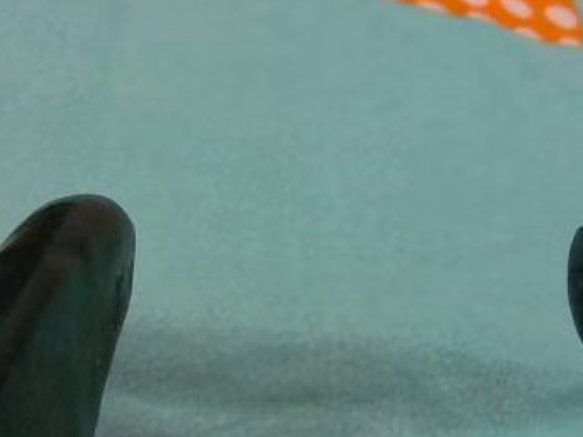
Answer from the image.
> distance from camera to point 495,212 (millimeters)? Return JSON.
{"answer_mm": 264}
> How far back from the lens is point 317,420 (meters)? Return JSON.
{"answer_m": 0.209}
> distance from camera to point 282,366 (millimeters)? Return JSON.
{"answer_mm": 205}
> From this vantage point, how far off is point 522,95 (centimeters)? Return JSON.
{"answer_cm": 31.7}
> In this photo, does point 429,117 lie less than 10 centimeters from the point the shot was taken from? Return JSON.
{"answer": false}
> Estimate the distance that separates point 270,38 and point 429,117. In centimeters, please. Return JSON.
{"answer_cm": 7.5}
